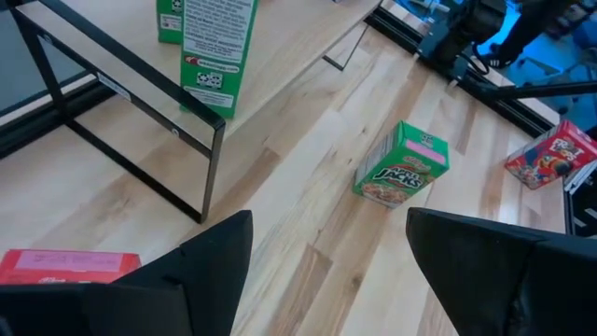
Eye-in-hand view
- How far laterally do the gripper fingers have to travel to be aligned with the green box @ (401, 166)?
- right by 113 mm
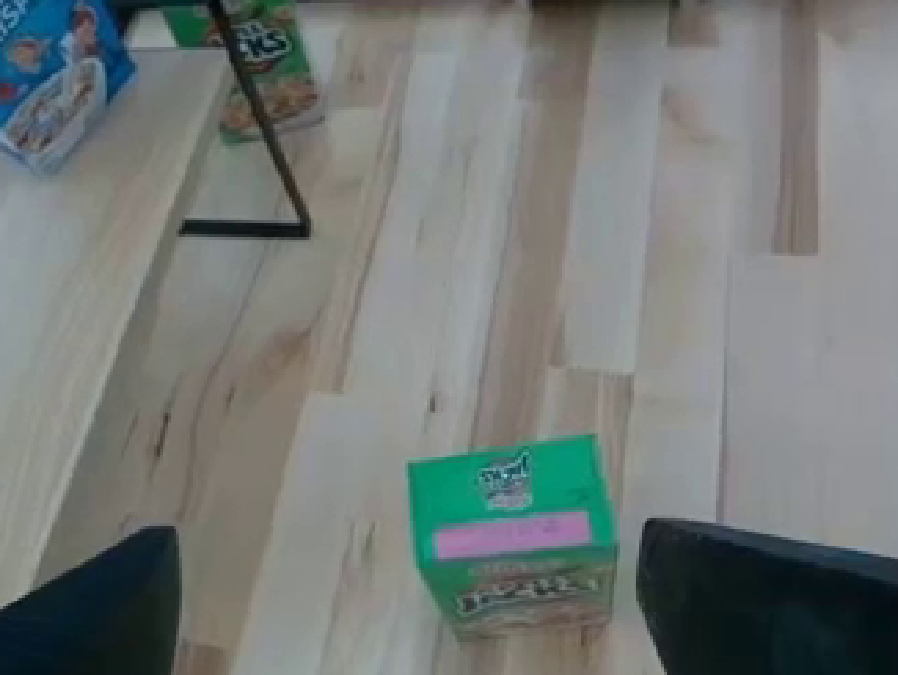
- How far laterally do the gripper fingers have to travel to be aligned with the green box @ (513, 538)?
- right by 57 mm
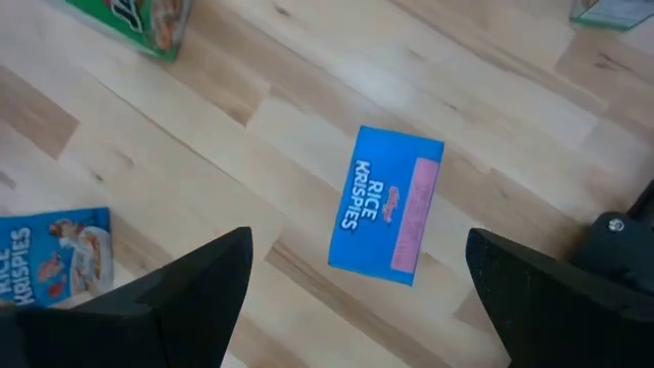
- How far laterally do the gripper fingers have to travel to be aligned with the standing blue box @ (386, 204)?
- right by 15 mm
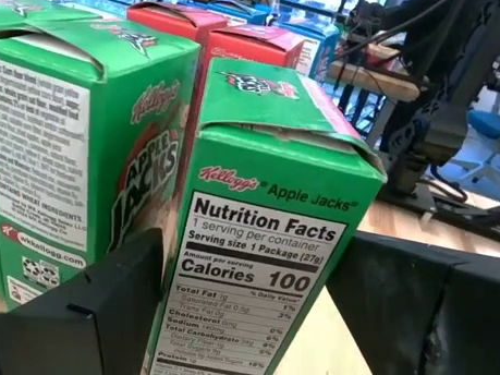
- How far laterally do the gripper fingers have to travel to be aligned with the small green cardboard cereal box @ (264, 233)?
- right by 3 mm
